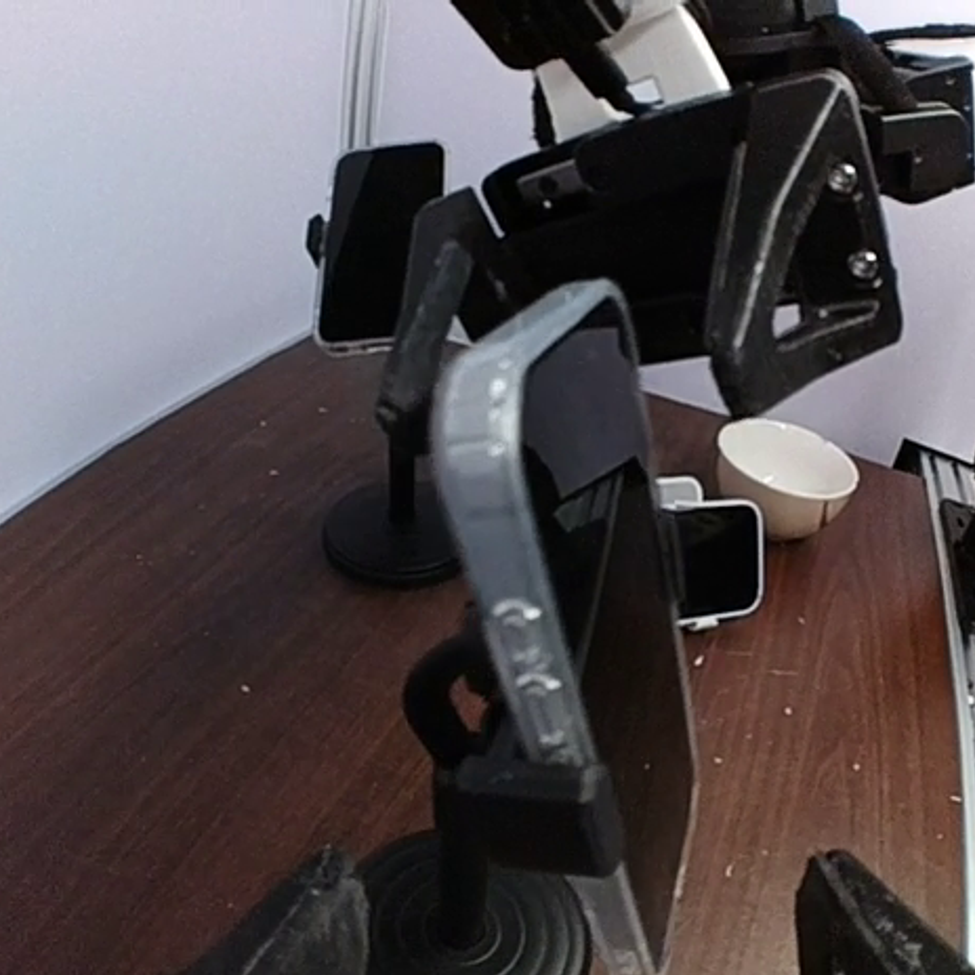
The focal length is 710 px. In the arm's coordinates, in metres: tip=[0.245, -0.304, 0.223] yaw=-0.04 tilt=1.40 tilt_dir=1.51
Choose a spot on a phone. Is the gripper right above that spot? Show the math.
Phone: pixel (576, 629)
Going straight down, the gripper lands: below the picture
Error right in the picture: about -0.004 m
Error up in the picture: about 0.028 m
Picture right, in the arm's axes = (cos(yaw), sin(yaw)) = (cos(-0.04), sin(-0.04)) = (0.999, -0.040)
Picture up, in the arm's axes = (-sin(yaw), cos(yaw)) = (0.040, 0.999)
Move = error right * picture right + error up * picture up = -0.004 * (0.999, -0.040) + 0.028 * (0.040, 0.999) = (-0.003, 0.028) m
Goal = tip + move = (0.245, -0.304) + (-0.003, 0.028) = (0.242, -0.276) m
Length of the move = sqrt((-0.003)^2 + 0.028^2) = 0.028 m
Lined up (within 0.02 m)? 0.028 >= 0.02, so no
